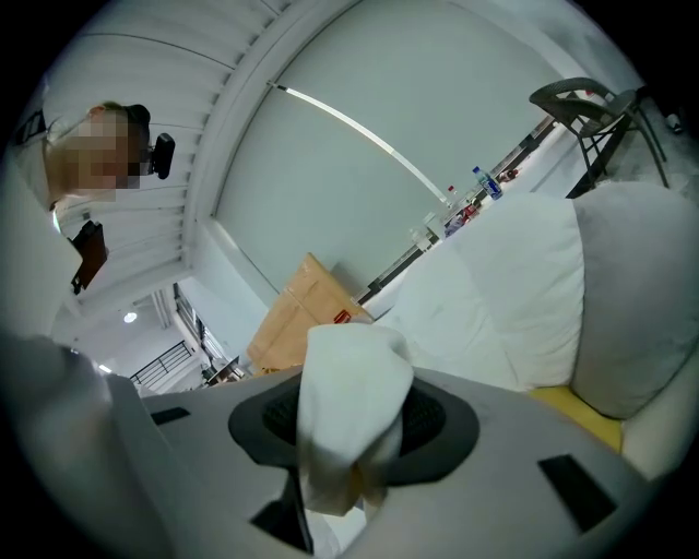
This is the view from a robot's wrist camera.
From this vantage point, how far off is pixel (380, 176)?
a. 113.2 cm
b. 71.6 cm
a. 113.2 cm
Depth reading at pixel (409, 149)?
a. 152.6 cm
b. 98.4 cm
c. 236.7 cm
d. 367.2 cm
b. 98.4 cm
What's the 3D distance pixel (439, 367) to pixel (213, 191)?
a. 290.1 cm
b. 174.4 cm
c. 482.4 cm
a. 290.1 cm
